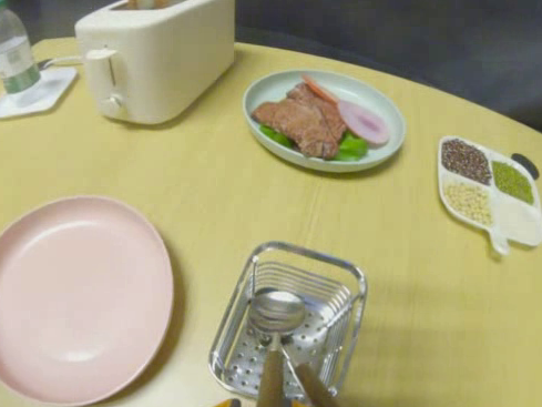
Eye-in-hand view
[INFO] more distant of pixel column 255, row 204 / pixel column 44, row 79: pixel column 44, row 79
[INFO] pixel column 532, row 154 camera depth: 48.3 centimetres
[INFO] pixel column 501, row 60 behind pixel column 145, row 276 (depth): 20.3 centimetres
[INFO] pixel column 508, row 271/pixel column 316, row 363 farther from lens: pixel column 508, row 271
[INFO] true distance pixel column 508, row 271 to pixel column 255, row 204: 29.5 centimetres
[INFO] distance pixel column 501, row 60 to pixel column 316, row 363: 63.1 centimetres
